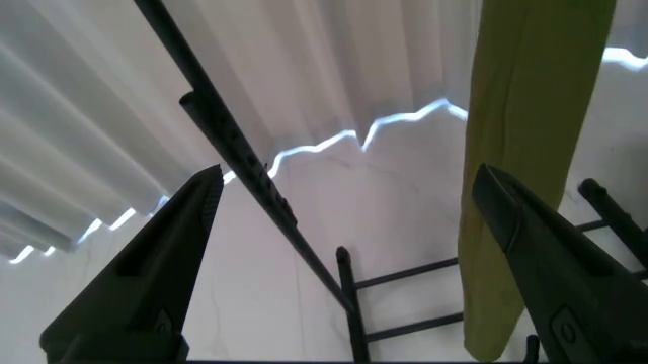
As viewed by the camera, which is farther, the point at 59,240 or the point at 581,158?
the point at 59,240

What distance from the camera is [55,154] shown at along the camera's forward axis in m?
1.072

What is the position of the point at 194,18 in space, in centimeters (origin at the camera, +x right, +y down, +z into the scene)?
(-35.9, -46.3, 91.5)

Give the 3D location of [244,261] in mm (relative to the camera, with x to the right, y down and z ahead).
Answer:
(-253, 252, 1065)

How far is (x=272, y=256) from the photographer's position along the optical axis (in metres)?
1.046

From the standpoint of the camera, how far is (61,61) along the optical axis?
0.910 meters

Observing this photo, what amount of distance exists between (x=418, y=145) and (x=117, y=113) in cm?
101.7

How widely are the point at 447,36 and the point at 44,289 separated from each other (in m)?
1.741

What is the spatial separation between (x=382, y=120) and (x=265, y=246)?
648 millimetres

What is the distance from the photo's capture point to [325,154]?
129.4 centimetres

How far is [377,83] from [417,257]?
62.6cm

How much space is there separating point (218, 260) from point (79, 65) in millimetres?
714

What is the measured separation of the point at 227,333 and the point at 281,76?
81.4 centimetres

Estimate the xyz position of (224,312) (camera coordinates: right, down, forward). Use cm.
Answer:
(-29.3, 38.4, 97.4)

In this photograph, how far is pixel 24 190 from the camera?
1.165m

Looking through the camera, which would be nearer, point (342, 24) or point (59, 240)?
point (342, 24)

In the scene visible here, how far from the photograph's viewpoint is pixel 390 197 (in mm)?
1070

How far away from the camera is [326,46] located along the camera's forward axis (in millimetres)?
1029

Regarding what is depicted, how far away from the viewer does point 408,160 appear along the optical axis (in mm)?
1144

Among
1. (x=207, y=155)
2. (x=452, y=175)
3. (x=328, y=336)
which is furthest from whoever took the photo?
(x=207, y=155)

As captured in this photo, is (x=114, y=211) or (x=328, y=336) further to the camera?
(x=114, y=211)

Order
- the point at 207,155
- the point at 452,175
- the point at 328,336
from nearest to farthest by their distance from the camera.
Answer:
1. the point at 328,336
2. the point at 452,175
3. the point at 207,155

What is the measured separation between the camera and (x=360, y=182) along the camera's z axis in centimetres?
114.3
